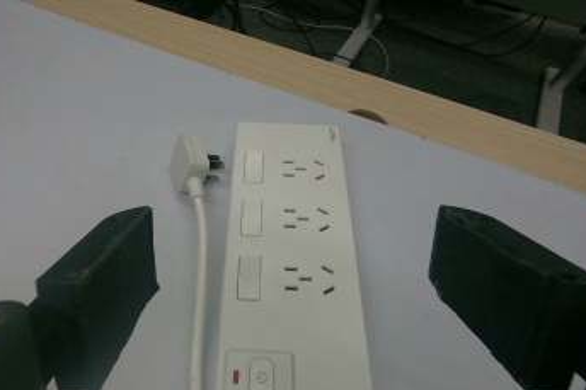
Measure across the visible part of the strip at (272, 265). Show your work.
Real span ≈ 8.3 cm
Endpoints: (225, 265), (356, 265)
Span in the image = 356 - 225 = 131 px
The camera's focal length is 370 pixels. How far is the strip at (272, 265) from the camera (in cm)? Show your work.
Distance from the camera = focal length · real span / span in the image = 370 · 8.3 / 131 = 23.4 cm
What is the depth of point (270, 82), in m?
0.408
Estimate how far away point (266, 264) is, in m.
0.236
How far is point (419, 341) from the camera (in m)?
0.235
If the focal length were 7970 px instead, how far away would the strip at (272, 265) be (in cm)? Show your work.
Distance from the camera = focal length · real span / span in the image = 7970 · 8.3 / 131 = 505.0 cm
